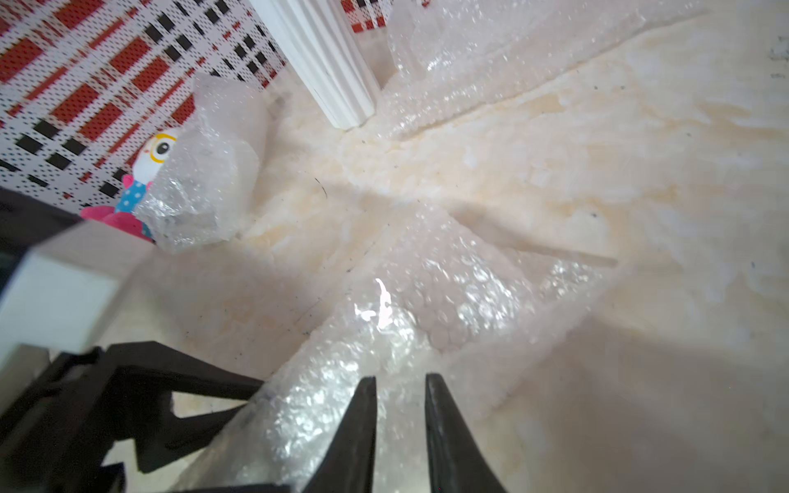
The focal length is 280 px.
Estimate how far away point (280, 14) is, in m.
0.27
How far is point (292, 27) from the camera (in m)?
0.28
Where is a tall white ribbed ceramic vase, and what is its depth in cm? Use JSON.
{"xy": [308, 26], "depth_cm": 27.9}
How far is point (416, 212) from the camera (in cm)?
25.3
